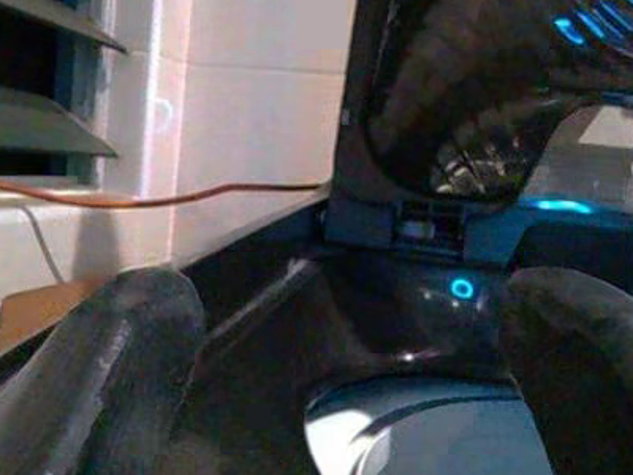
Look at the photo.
(1) the spot at (374, 217) further than 26 inches from cam
Answer yes or no.
Solution: No
(2) depth from camera for the spot at (589, 0)
I need it in inches. Just the number.
Solution: 16.8
(3) distance camera the spot at (570, 65)
I need it in inches. Just the number.
Solution: 17.1
